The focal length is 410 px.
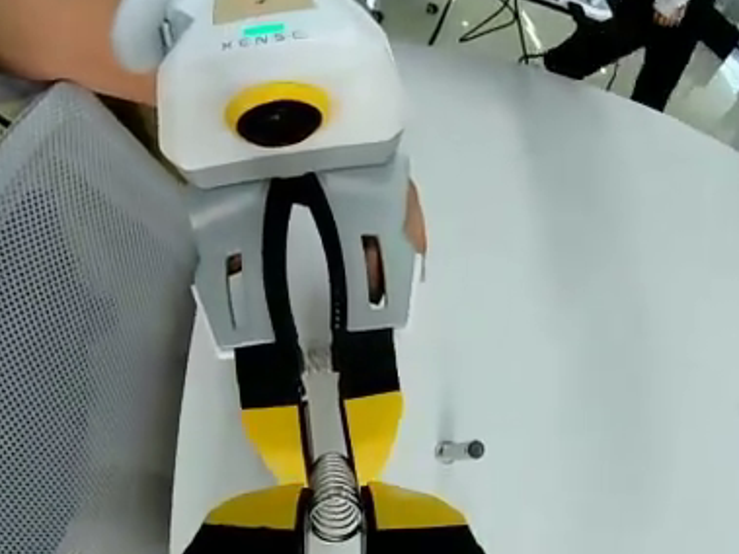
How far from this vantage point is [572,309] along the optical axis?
328 millimetres

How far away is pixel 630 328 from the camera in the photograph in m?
0.33

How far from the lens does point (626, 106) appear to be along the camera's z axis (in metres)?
0.49

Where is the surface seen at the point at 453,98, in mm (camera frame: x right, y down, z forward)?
(97, -199, 425)

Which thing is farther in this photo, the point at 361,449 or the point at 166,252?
the point at 166,252

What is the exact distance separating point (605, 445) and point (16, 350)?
424mm

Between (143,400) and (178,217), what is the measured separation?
144mm

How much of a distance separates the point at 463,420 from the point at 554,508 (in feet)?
0.35

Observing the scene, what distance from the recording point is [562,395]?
0.29m

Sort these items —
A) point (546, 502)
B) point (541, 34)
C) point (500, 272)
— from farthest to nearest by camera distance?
point (541, 34), point (500, 272), point (546, 502)

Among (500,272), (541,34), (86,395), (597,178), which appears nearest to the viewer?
(86,395)

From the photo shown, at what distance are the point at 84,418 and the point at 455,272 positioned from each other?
0.974 ft

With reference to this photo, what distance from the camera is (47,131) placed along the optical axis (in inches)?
6.70

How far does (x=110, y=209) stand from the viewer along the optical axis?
233mm

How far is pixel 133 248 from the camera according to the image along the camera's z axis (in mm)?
258

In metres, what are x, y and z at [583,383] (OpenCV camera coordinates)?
(0.179, 0.083, 0.300)

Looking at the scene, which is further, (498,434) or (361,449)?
(498,434)

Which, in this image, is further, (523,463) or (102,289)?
(523,463)

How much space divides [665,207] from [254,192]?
1.621ft

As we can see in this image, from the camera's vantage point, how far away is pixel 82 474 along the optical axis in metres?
0.20

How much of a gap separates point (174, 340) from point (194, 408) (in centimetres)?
6.4

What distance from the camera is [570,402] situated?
29.2 cm

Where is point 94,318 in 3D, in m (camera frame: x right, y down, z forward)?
(-0.180, 0.025, 0.228)
